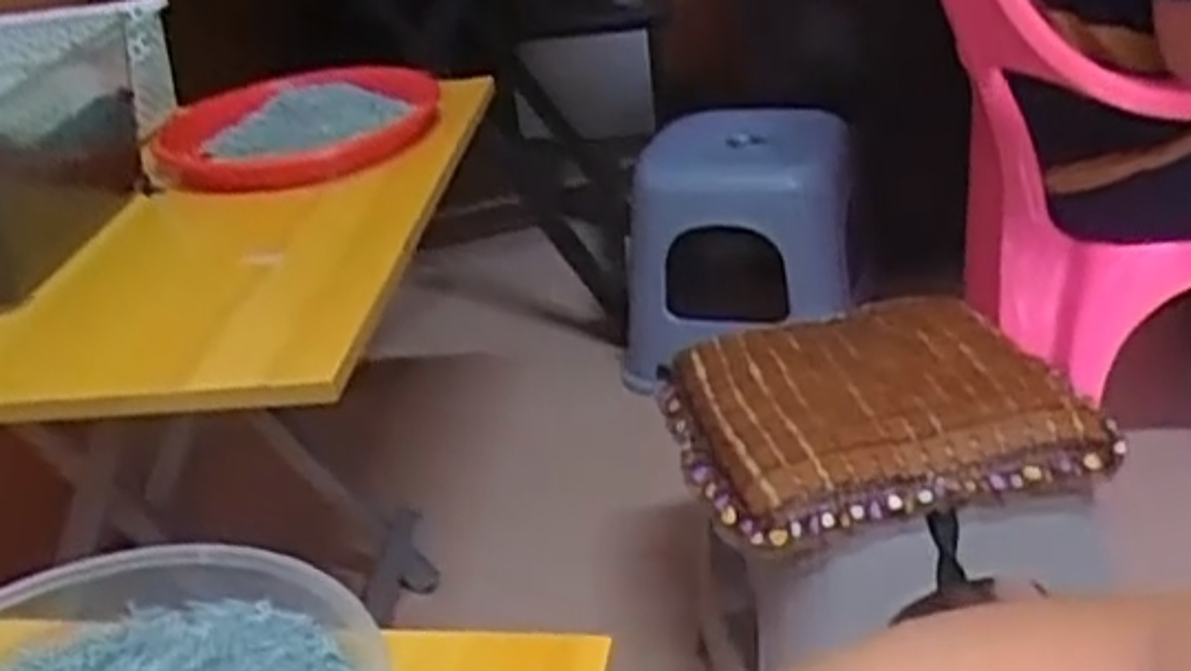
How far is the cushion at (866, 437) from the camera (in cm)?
98.7
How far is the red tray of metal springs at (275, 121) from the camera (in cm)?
112.8
